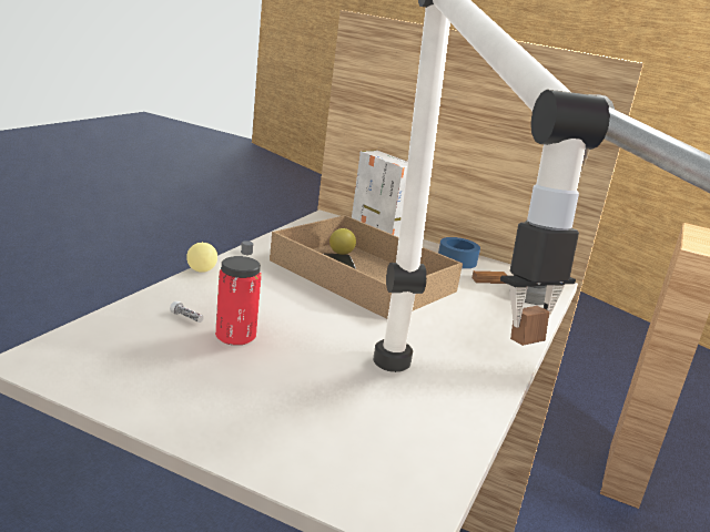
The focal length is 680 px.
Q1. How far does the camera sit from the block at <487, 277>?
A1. The block at <487, 277> sits about 171 cm away.

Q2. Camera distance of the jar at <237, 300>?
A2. Looks like 124 cm.

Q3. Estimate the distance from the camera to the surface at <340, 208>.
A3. Around 206 cm.

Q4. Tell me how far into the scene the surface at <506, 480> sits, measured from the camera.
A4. Estimated at 208 cm.

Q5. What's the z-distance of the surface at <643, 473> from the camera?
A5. It's roughly 235 cm from the lens.

